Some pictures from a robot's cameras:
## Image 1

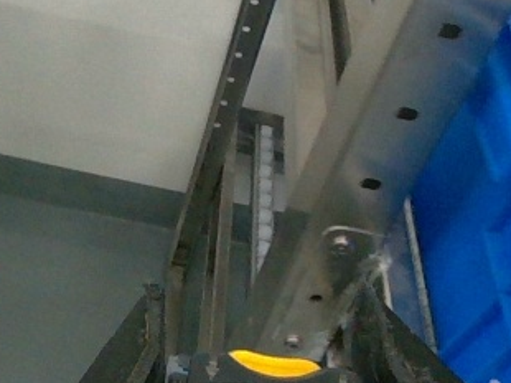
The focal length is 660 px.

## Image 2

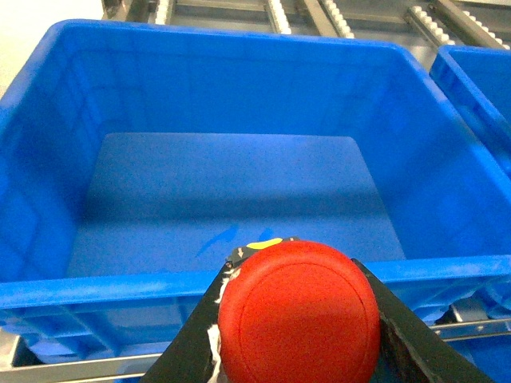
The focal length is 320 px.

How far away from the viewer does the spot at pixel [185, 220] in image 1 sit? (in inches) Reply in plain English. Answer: Its depth is about 48.4 inches.
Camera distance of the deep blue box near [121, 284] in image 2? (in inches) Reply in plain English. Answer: I'd estimate 7.1 inches.
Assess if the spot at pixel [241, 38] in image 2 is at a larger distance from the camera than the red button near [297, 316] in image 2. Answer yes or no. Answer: Yes
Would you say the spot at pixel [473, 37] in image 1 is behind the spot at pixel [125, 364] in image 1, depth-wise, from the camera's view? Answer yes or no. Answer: Yes
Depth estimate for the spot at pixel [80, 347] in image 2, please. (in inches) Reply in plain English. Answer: Its depth is about 10.5 inches.
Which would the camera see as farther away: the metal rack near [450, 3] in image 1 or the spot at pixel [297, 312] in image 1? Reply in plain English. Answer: That would be the spot at pixel [297, 312] in image 1.
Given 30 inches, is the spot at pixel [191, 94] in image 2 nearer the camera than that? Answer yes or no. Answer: Yes
